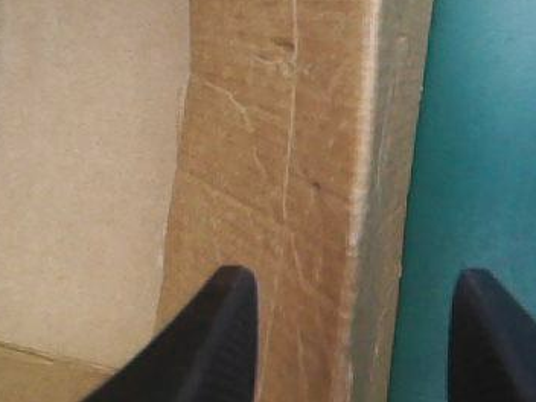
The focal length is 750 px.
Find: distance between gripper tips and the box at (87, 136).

199 millimetres

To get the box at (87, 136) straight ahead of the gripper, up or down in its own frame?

down

